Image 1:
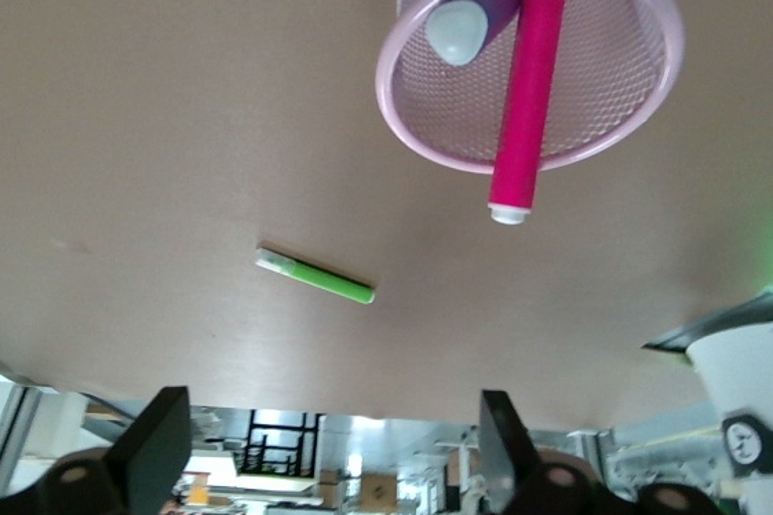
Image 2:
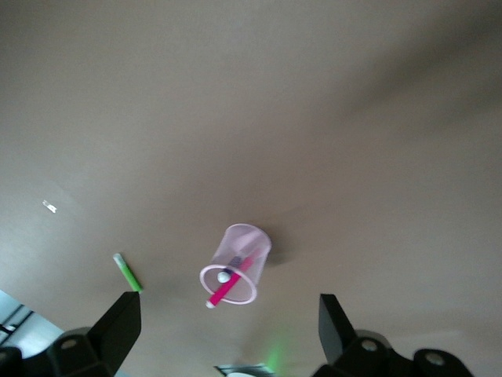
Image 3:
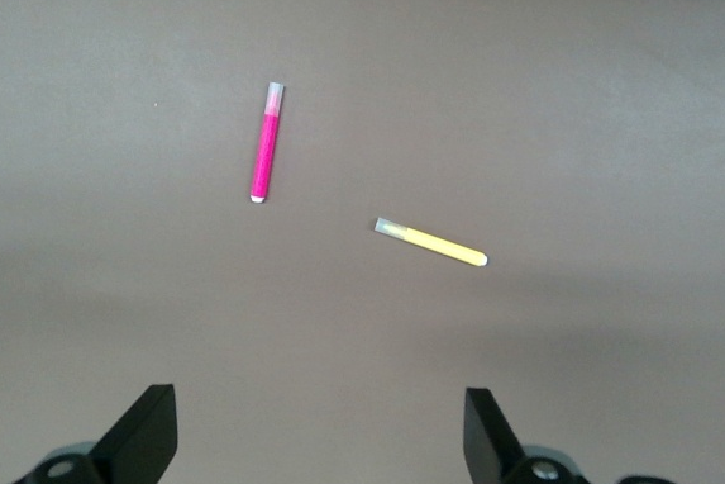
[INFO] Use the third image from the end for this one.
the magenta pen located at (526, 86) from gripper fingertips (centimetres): 11.2
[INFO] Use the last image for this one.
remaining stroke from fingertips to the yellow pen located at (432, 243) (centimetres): 39.8
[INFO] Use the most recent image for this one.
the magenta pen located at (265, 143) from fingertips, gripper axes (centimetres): 9.0 left, 10.1 up, 39.8 forward
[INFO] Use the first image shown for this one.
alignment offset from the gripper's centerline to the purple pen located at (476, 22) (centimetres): 3.6 right, 11.0 up
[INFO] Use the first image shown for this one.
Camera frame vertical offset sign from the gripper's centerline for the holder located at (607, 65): up
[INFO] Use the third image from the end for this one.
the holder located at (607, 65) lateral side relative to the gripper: right
